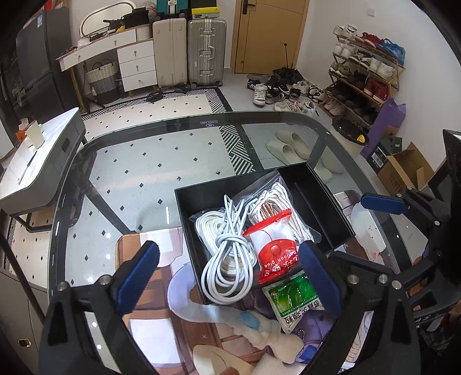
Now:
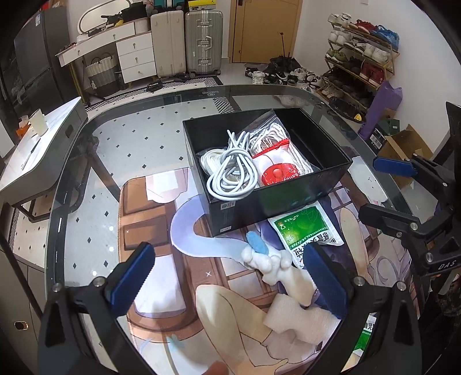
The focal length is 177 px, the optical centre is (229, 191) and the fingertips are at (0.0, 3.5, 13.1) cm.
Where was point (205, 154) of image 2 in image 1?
[200, 217]
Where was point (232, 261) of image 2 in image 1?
[225, 326]
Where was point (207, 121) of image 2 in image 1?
[204, 187]
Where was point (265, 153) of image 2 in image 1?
[264, 228]
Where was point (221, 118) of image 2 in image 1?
[218, 182]
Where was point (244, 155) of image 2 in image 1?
[241, 243]
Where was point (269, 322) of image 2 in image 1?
out of view
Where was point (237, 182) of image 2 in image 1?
[232, 282]
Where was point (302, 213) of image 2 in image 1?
[296, 280]
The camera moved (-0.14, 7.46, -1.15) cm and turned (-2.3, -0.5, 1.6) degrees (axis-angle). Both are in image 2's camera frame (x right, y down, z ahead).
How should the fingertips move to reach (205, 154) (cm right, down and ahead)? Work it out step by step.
Same point in image 1: (200, 217)
Lens distortion: small
Without the rotation = (200, 217) rotated by (2.3, 0.5, -1.6) degrees = (202, 211)
Disparity in y = 211 - 154 = 57 px
Pixels from centre = 211 - 191 = 20 px
Depth = (focal length * move down - pixels from centre * move ahead) / disparity = (177 * 7.46 - 20 * (-1.15)) / 57 = (1320.42 - (-23)) / 57 = 1343.42 / 57 = 23.6 cm
Right of the camera = (x - centre x) * depth / focal length = (205 - 229) * 23.6 / 177 = -3.2 cm
Down from the camera = (y - centre y) * depth / focal length = (154 - 191) * 23.6 / 177 = -4.9 cm
From the fingertips = (right, down, depth) - fingertips = (-3.2, -4.9, 23.6) - (0.0, 3.5, 13.1) = (-3.2, -8.4, 10.5) cm
Would the fingertips close on that exact spot? no
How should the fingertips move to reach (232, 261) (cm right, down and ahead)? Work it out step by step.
Same point in image 1: (225, 326)
Lens distortion: too large to triangulate
Depth ≈ 17.9 cm
Right of the camera ≈ 0.2 cm
Down from the camera ≈ 7.4 cm
From the fingertips = (right, down, depth) - fingertips = (0.2, 7.4, 17.9) - (0.0, 3.5, 13.1) = (0.2, 3.9, 4.8) cm
Would the fingertips close on that exact spot? no
